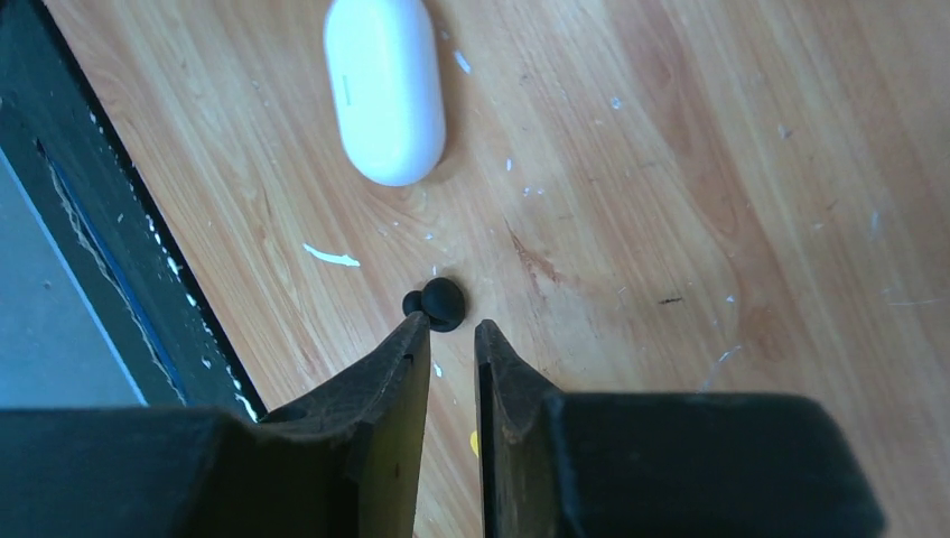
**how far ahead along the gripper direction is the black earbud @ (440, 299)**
2.9 cm forward.

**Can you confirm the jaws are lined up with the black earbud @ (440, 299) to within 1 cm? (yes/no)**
No

